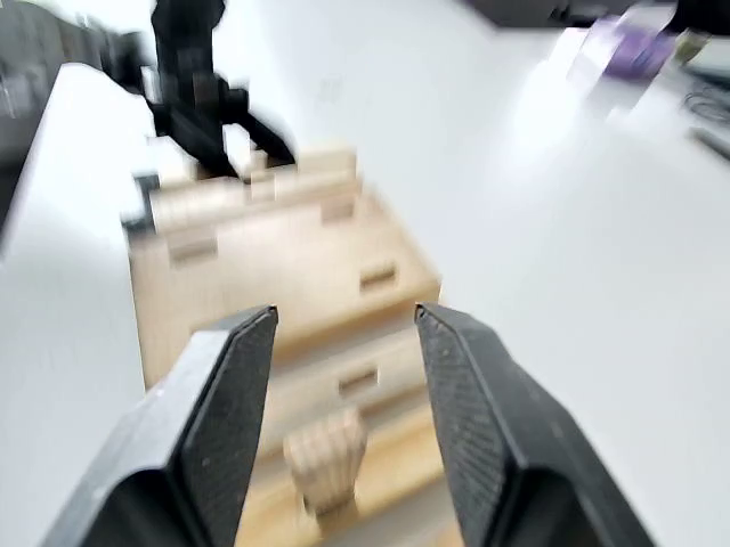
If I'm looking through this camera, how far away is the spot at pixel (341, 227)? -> 32.5 cm
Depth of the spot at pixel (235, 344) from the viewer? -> 7.3 cm
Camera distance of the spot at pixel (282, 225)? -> 32.0 cm
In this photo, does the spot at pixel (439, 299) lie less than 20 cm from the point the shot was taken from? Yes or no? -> No
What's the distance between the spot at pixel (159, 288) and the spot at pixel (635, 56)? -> 85.3 cm
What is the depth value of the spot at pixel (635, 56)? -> 61.6 cm
